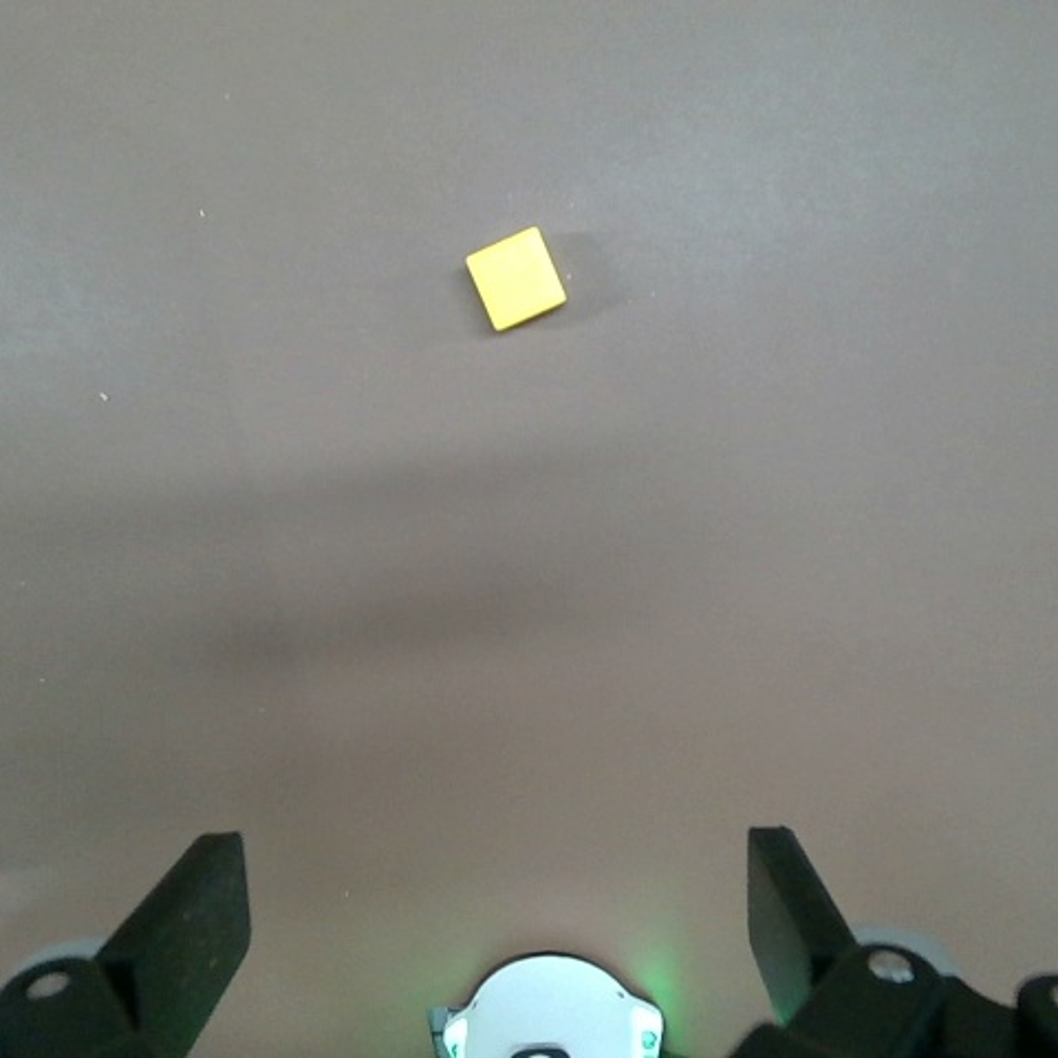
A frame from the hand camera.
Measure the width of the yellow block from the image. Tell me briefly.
Best guess: 4.9 centimeters.
